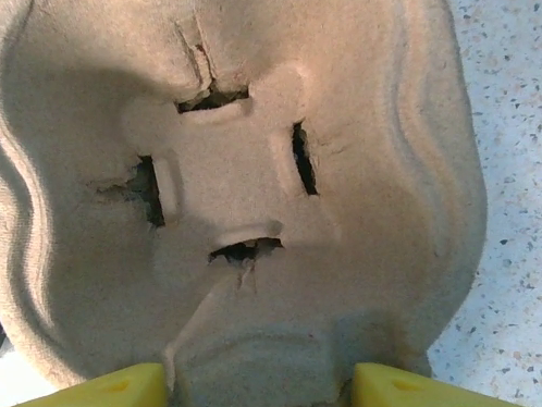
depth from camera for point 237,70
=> about 0.116 m
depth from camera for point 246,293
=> about 0.094 m
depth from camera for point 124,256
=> about 0.101 m
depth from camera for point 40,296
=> about 0.084 m
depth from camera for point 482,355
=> about 0.186 m
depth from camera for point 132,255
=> about 0.103 m
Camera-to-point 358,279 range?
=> about 0.095 m
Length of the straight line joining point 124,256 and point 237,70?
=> about 0.057 m
